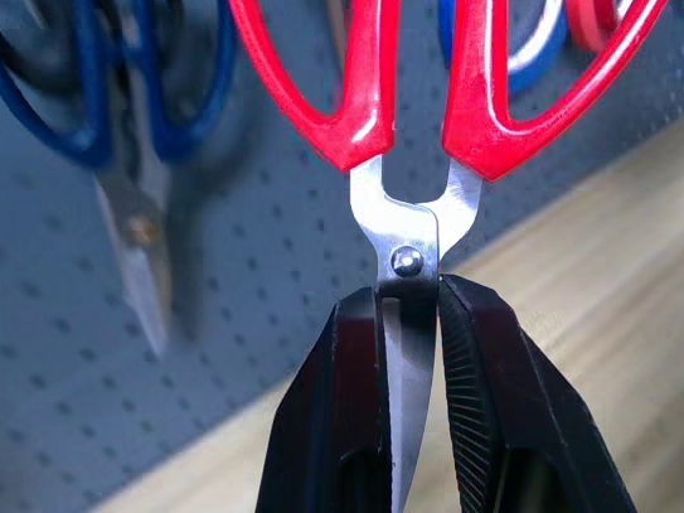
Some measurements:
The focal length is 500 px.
Operator: checking depth order, the surface at (304, 14) or the surface at (614, 387) nearer the camera?
Robot: the surface at (304, 14)
Operator: What distance is the surface at (620, 160) from the camera at?
Robot: 47.0 cm
Operator: the camera and the surface at (67, 383) less than 13 cm apart? Reply YES or NO.
Robot: NO
Operator: Could you estimate how far the surface at (572, 4) is from the camera?
Robot: 31.0 cm
